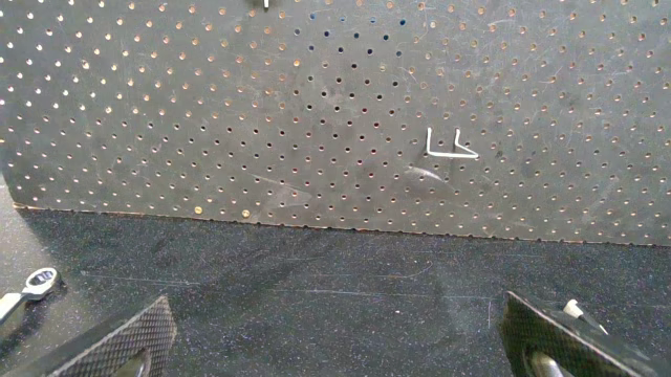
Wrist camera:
gripper lateral delta to the wrench (centimetres; use signs: + is right): -25.6
jaw tip to the small white clip at x=448, y=155 distance (centimetres): 26.7
fingertip-to-pegboard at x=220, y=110 distance (centimetres): 27.5
